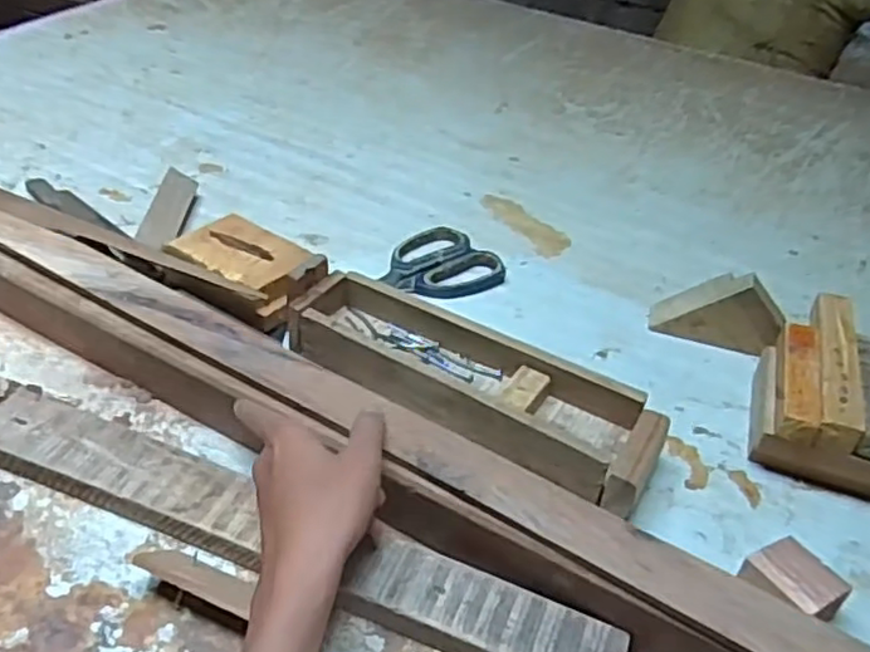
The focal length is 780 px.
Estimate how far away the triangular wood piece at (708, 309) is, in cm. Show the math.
Endpoints: (653, 304), (779, 334)
Real size ≈ 10.3 cm
Size in the image = √((779 − 653)² + (334 − 304)²) = 130 px
Depth = focal length × real size ÷ size in the image = 780 × 10.3 ÷ 130 = 61.8 cm
